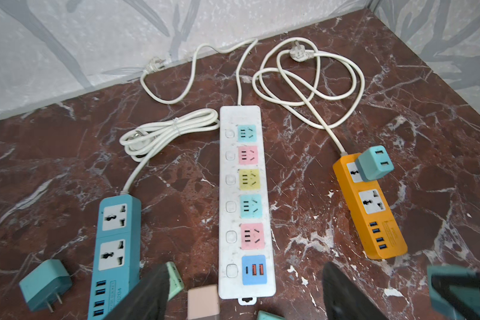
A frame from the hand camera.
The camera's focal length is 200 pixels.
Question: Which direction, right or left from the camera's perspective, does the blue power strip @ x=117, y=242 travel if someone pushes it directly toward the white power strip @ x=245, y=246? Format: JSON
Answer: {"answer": "right"}

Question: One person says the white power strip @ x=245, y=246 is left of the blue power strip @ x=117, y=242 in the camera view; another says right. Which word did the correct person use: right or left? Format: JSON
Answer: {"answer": "right"}

